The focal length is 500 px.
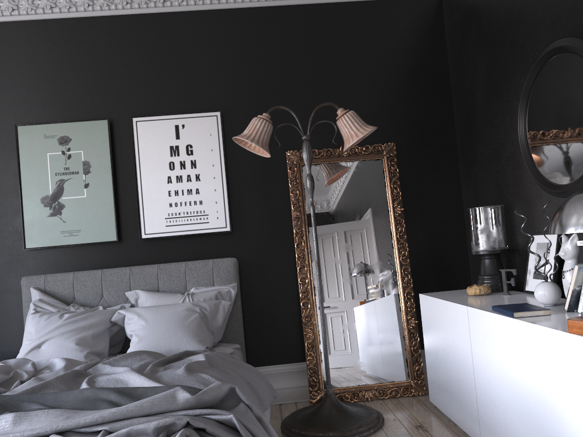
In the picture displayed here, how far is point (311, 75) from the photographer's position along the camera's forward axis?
4547 mm

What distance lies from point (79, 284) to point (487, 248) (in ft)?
10.6

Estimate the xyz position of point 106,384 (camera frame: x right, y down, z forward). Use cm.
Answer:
(-98, 83, 269)

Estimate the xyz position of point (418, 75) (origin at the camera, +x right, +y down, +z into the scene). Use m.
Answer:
(1.16, -1.40, 4.61)

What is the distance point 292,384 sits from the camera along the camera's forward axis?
4390mm

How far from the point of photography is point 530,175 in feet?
11.3

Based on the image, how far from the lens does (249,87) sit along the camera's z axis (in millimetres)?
4507

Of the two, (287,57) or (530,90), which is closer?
(530,90)

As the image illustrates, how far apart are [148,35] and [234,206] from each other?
1.69 m

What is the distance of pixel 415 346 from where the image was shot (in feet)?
14.1

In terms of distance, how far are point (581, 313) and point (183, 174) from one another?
3.25 meters

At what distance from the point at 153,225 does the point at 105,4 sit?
1.98 m

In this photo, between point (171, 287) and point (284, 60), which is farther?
point (284, 60)

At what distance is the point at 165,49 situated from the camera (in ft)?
14.7

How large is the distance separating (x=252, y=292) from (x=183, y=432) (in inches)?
102

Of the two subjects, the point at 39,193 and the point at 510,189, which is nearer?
the point at 510,189

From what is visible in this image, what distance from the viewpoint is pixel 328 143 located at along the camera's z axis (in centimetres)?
453

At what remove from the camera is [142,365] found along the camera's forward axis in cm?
311

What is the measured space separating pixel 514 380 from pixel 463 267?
2098 mm

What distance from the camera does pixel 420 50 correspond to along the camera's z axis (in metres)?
4.62

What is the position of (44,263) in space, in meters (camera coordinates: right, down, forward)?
(-2.11, 0.30, 4.33)

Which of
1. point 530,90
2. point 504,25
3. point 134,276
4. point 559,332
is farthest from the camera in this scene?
point 134,276

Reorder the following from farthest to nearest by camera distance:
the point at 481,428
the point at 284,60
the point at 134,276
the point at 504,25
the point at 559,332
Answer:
the point at 284,60, the point at 134,276, the point at 504,25, the point at 481,428, the point at 559,332
